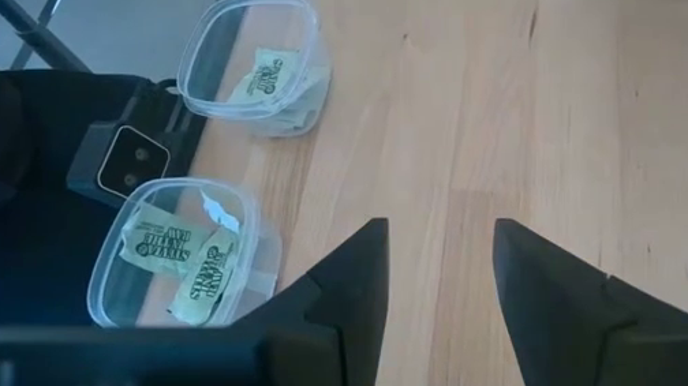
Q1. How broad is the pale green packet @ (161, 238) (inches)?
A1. 1.3 inches

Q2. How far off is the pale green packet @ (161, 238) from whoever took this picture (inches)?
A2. 9.7 inches

